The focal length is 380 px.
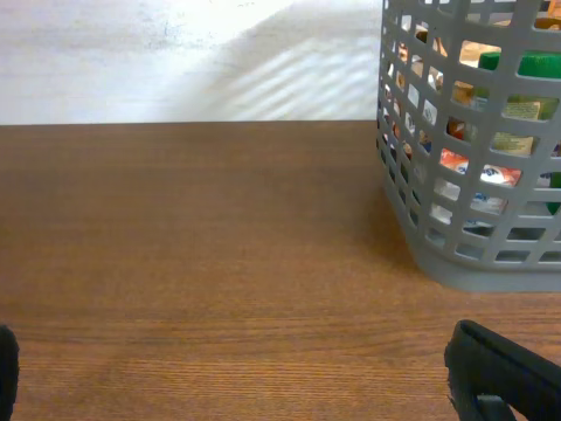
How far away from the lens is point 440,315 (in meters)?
0.302

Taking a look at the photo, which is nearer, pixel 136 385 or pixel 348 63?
pixel 136 385

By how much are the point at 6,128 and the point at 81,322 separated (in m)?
0.478

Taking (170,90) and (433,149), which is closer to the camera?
(433,149)

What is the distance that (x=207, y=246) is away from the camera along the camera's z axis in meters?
0.364

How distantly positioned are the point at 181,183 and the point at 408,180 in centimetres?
26.0

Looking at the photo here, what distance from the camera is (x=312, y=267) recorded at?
343mm

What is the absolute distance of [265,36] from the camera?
543 millimetres

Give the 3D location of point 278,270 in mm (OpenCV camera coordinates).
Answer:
(-2, 54, 339)

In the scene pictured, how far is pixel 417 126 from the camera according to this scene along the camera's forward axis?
30.5cm

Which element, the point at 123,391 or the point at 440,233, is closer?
the point at 123,391

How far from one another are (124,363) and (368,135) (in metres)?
0.448

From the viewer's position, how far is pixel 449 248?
0.307 m

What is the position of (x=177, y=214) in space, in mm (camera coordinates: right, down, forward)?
(-112, 4, 405)

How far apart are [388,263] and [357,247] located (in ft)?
0.108

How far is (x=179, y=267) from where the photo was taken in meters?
0.340

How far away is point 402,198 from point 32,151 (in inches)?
19.96

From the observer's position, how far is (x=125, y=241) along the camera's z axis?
36.8 centimetres

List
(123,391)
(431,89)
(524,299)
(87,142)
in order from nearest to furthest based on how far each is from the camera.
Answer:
(123,391) → (431,89) → (524,299) → (87,142)

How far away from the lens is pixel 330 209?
414 mm

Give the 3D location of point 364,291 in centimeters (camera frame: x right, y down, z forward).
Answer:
(6.9, 6.8, 32.1)

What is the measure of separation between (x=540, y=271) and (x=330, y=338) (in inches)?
7.06

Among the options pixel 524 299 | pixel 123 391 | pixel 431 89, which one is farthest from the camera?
pixel 524 299
